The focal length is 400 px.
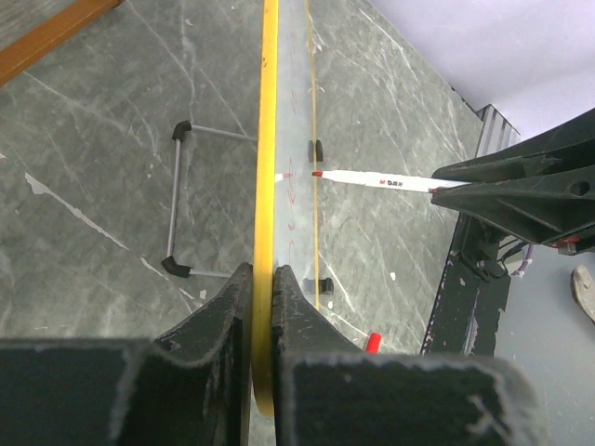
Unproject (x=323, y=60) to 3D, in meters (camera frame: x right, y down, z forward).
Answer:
(0.037, -0.229, 0.568)

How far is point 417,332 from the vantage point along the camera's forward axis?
1.601 feet

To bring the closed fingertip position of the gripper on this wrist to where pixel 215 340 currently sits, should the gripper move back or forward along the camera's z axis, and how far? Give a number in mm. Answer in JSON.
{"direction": "back", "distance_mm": 70}

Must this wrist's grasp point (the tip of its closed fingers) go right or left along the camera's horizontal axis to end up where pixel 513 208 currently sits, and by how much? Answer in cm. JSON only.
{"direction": "right", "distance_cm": 14.7}

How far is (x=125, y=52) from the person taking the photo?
400 mm

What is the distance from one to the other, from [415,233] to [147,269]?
35.5 cm

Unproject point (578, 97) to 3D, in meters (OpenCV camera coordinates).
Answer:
(0.496, -0.222, 0.719)

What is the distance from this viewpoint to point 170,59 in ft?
1.400

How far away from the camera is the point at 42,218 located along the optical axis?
311 millimetres

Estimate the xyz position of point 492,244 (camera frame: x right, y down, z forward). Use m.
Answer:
(0.296, 0.033, 0.619)

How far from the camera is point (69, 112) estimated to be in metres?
0.349

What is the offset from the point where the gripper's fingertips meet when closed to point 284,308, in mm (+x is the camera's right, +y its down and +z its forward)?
(8, 3, -51)

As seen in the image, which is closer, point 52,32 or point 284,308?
point 284,308

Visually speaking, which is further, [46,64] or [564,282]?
[564,282]

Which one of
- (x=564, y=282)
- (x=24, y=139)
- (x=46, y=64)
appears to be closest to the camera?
(x=24, y=139)

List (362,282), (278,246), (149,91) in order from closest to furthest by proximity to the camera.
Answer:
(278,246) → (149,91) → (362,282)

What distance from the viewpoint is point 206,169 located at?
0.407 m

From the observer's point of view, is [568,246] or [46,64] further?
[46,64]

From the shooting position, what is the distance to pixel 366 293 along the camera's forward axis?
1.528 ft

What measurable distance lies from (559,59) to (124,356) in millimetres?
847

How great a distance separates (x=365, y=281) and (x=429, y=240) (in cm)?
14.0

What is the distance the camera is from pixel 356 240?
48.5 centimetres

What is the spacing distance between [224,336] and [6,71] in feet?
1.201

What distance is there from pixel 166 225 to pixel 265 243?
0.848ft

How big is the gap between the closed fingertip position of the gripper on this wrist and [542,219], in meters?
0.195

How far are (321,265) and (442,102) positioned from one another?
0.429m

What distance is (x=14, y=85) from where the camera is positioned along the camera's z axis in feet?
1.088
